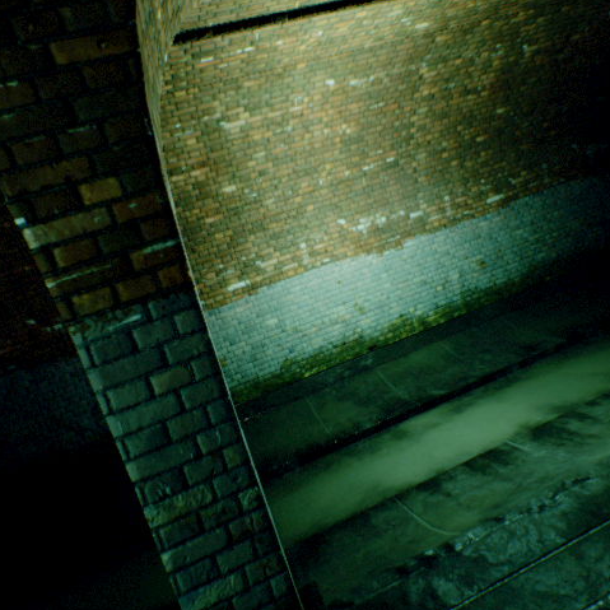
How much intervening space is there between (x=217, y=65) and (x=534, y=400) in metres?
5.26

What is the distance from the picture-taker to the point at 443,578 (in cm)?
223

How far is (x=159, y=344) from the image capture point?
1.53m

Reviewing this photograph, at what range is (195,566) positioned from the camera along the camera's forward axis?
1558mm

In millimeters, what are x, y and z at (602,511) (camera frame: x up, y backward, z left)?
(-1147, -2333, -1654)

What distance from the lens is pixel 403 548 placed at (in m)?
2.87

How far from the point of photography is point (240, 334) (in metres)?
6.55

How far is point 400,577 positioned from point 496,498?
116 centimetres

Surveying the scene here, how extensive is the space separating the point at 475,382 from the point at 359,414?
1.70 meters

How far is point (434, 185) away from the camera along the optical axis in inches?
288

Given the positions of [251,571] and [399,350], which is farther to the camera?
[399,350]

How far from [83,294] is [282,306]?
5.27m

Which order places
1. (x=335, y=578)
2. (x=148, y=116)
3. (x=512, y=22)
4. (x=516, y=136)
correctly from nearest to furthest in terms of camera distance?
(x=148, y=116) → (x=335, y=578) → (x=512, y=22) → (x=516, y=136)

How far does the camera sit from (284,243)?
6.68 m

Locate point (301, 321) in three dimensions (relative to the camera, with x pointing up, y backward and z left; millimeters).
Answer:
(-273, -6790, 73)

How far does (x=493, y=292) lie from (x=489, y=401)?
118 inches

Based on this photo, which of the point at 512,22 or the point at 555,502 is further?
the point at 512,22

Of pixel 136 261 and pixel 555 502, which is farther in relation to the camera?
pixel 555 502

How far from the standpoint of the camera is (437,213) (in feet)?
24.2

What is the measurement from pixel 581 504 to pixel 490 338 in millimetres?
4837

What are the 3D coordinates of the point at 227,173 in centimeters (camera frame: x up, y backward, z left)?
(195, -598, 116)

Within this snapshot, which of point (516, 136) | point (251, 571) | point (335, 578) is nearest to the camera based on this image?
point (251, 571)

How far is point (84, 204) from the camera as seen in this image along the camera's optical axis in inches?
56.9
